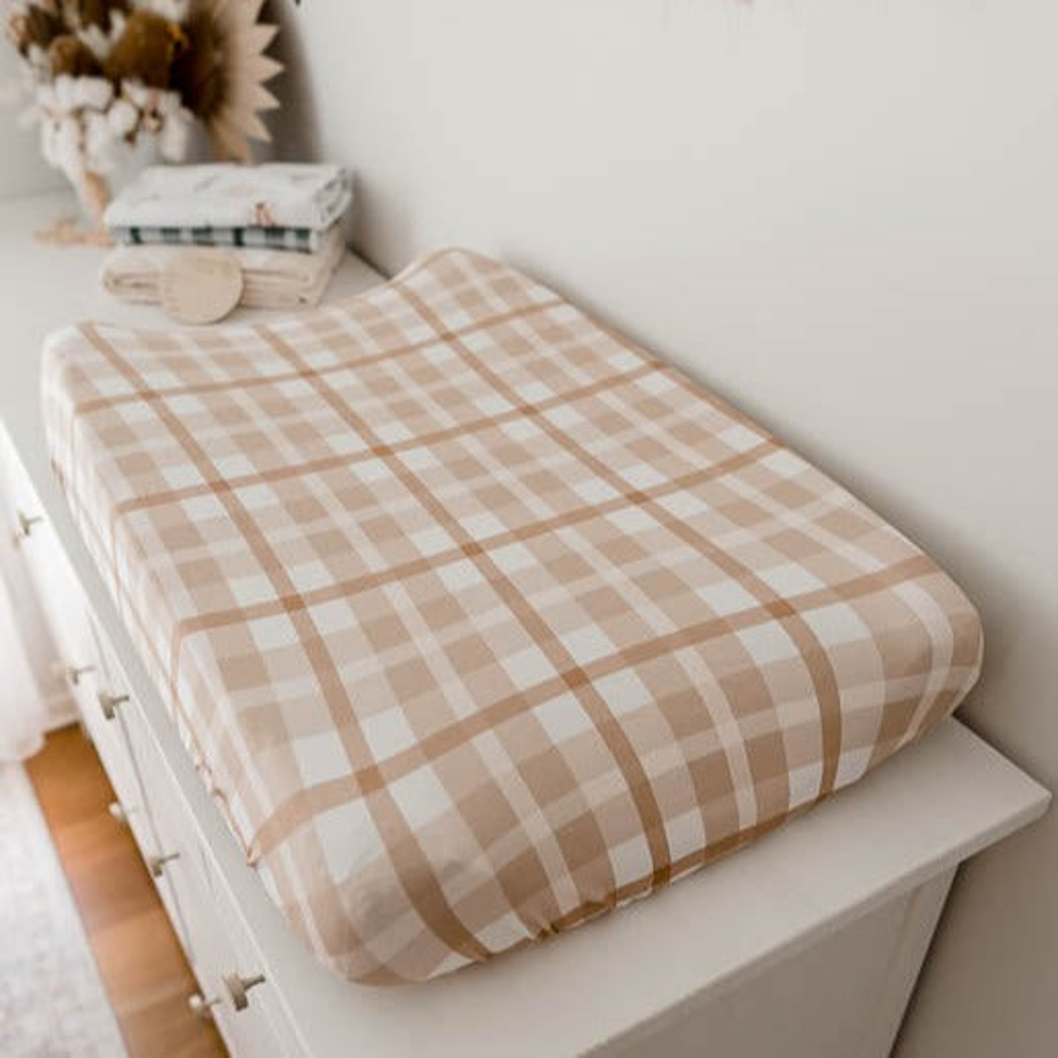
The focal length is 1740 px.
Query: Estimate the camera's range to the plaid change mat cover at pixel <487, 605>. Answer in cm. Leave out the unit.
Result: 133.5
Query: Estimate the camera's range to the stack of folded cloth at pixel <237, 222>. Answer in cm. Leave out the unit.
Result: 202.6
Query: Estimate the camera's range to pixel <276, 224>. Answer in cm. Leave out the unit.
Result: 202.5
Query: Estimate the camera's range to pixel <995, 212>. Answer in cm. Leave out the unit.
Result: 131.1
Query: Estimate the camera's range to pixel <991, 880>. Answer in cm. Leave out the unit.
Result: 146.8
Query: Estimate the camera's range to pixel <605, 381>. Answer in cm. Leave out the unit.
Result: 161.1
